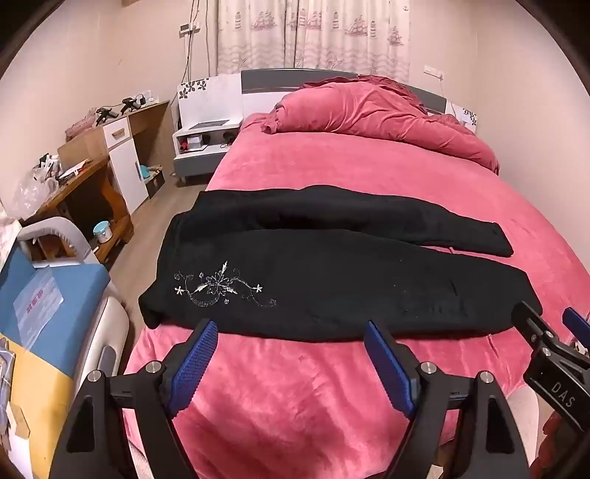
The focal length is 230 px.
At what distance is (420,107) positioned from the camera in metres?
1.648

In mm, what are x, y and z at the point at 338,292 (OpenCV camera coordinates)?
(74, 57, 363)

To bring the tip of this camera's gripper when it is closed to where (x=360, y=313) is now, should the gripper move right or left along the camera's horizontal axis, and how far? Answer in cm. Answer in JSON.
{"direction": "right", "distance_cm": 10.4}

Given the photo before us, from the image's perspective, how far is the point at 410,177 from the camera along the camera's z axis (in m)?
0.747

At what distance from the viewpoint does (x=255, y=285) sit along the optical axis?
0.374 m

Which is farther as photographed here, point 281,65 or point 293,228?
point 281,65

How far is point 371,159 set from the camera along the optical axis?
2.773ft

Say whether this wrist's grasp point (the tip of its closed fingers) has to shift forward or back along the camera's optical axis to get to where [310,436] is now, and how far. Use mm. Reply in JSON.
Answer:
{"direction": "forward", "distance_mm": 86}

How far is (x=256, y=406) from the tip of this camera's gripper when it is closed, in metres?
0.198

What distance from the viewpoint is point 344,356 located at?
29.6 cm

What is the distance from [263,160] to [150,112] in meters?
1.816

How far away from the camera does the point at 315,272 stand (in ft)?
1.289

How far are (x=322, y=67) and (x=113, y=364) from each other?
2.497 meters

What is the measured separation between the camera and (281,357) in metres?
0.296

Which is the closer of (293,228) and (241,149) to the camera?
(293,228)

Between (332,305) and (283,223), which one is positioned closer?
(332,305)

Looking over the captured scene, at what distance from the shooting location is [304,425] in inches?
8.98

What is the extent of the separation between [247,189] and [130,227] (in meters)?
1.155

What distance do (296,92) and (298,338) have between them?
1.470m

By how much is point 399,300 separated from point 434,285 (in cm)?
9.1

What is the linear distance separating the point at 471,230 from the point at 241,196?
2.059 feet

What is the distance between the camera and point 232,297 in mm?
352

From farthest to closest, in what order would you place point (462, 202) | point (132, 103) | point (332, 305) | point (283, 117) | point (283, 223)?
point (132, 103) > point (283, 117) > point (462, 202) > point (283, 223) > point (332, 305)

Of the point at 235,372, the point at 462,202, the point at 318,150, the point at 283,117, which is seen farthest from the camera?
the point at 283,117

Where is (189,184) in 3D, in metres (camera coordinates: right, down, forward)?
(-0.939, -0.666, 1.855)

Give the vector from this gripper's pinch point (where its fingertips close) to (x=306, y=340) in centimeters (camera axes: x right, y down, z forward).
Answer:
(2.0, 8.4, 18.2)

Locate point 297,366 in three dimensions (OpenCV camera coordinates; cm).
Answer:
(0.6, 14.8, 28.6)
